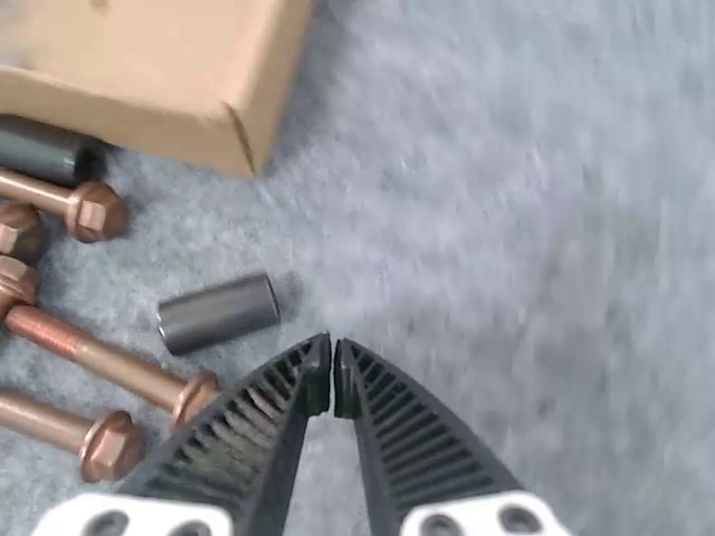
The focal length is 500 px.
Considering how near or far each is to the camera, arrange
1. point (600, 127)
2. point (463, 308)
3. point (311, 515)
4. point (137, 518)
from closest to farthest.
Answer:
point (137, 518) → point (311, 515) → point (463, 308) → point (600, 127)

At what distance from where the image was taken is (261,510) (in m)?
0.08

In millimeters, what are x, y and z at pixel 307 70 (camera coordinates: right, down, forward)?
(-24, -78, 198)

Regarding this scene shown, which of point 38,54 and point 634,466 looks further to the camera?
point 38,54

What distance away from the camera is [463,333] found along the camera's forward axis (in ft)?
0.55

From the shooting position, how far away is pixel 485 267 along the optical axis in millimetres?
175

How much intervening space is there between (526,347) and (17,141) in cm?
18.3

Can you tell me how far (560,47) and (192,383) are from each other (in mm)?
188

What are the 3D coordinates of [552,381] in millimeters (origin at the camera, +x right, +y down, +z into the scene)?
(59, 36, 163)

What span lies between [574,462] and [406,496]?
0.10m

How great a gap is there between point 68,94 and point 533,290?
6.21 inches

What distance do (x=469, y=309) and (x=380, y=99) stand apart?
0.290 feet

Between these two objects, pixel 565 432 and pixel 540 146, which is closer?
pixel 565 432

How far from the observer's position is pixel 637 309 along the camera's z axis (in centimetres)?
17.0

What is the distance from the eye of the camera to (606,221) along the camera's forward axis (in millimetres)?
180

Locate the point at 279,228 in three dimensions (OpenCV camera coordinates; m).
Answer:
(-0.031, -0.014, 0.179)

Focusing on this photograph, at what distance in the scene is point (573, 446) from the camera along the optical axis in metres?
0.16

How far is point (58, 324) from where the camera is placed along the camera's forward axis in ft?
0.52

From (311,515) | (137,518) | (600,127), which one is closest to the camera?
(137,518)

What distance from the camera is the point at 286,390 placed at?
0.11m

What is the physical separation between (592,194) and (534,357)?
6.5 centimetres

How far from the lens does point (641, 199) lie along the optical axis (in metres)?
0.18

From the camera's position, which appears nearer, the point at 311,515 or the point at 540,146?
the point at 311,515
